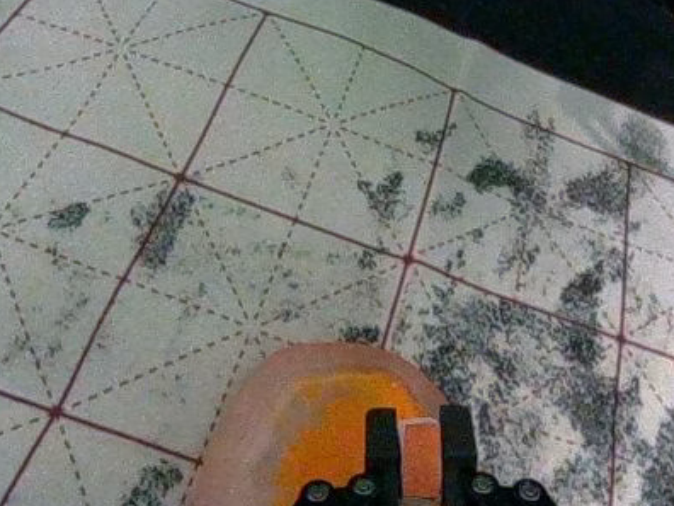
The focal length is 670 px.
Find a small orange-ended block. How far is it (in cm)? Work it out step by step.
Position in the image: (421, 442)
Endpoints: (419, 418), (422, 498)
Apparent size = √((422 - 419)² + (498 - 418)²) = 80 px
Physical size ≈ 1.7 cm
Depth = focal length × physical size / apparent size = 670 × 1.7 / 80 = 14.2 cm
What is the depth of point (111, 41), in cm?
29.5
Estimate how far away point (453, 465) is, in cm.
15.0
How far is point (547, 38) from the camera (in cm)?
36.9
